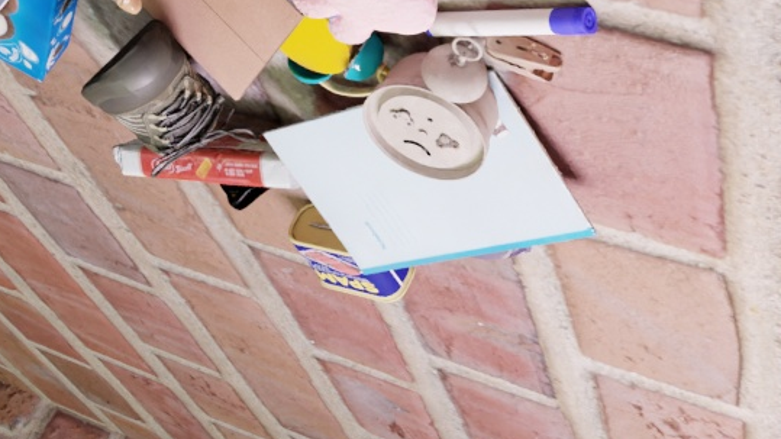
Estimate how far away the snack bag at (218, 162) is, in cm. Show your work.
Edges: (112, 155), (286, 166)
Real size: about 17.5 cm
Apparent size = sqrt((286 - 112)^2 + (166 - 155)^2) = 174 px
Focal length: about 1330 px
Distance from the camera = focal length * real size / apparent size = 1330 * 17.5 / 174 = 133.8 cm
